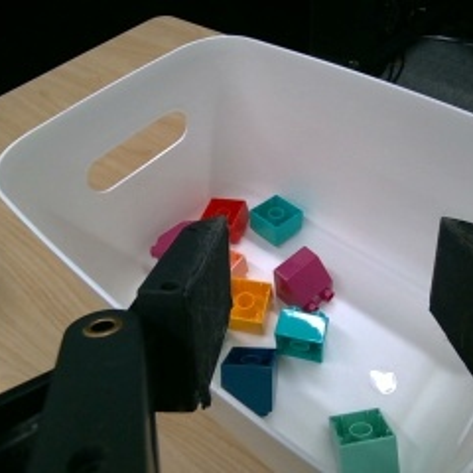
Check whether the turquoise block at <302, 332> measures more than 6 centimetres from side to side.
no

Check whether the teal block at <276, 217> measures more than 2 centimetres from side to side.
yes

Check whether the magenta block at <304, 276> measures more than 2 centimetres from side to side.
yes

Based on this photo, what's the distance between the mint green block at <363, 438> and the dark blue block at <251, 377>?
7.3 centimetres

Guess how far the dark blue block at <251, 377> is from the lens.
25.7 centimetres

